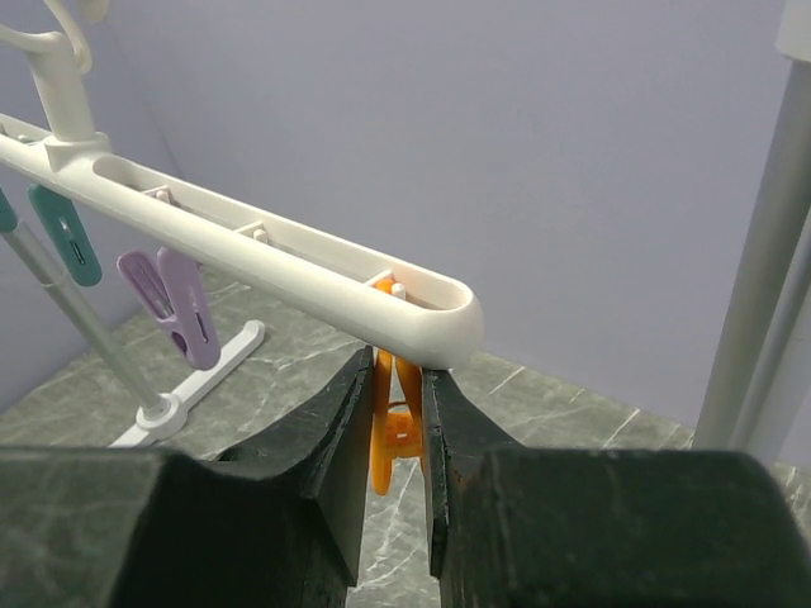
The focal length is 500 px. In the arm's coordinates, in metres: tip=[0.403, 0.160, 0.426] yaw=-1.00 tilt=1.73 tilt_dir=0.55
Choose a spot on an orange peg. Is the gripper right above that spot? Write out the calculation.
Orange peg: pixel (395, 424)
Where the gripper would land: (397, 362)
Offset right in the picture ≈ -0.001 m
Offset up in the picture ≈ -0.015 m
Picture right, in the arm's axes = (cos(yaw), sin(yaw)) = (cos(-1.00), sin(-1.00)) = (0.540, -0.841)
Picture up, in the arm's axes = (-sin(yaw), cos(yaw)) = (0.841, 0.540)
Move = offset right × picture right + offset up × picture up = -0.001 × (0.540, -0.841) + (-0.015) × (0.841, 0.540) = (-0.013, -0.007) m
New position = tip + move = (0.403, 0.160) + (-0.013, -0.007) = (0.390, 0.153) m
Distance to move = √((-0.013)² + (-0.007)²) = 0.015 m
Lined up (within 0.02 m)? 0.015 < 0.02, so yes
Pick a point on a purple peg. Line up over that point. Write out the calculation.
Purple peg: pixel (179, 298)
Where the gripper would land: (397, 362)
Offset right in the picture ≈ -0.091 m
Offset up in the picture ≈ 0.050 m
Picture right, in the arm's axes = (cos(yaw), sin(yaw)) = (cos(-1.00), sin(-1.00)) = (0.540, -0.841)
Picture up, in the arm's axes = (-sin(yaw), cos(yaw)) = (0.841, 0.540)
Move = offset right × picture right + offset up × picture up = -0.091 × (0.540, -0.841) + 0.050 × (0.841, 0.540) = (-0.007, 0.104) m
New position = tip + move = (0.403, 0.160) + (-0.007, 0.104) = (0.396, 0.264) m
Distance to move = √((-0.007)² + 0.104²) = 0.104 m
Lined up already (within 0.02 m)? 0.104 ≥ 0.02, so no
